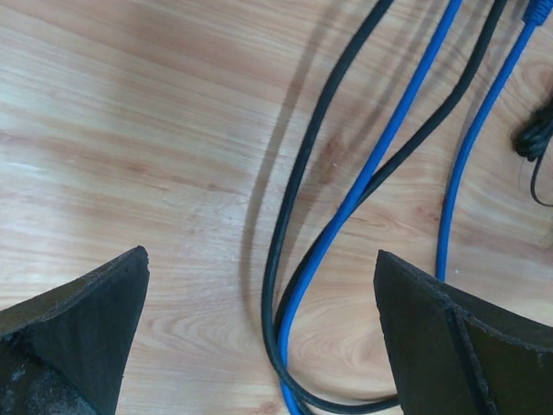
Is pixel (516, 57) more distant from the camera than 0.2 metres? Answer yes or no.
Yes.
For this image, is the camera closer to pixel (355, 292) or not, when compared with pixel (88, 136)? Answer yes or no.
No.
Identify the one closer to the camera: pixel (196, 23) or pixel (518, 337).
pixel (518, 337)
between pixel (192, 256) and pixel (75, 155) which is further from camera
pixel (192, 256)
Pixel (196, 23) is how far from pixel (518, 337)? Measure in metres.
0.166
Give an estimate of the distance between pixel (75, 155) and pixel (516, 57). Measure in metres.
0.248
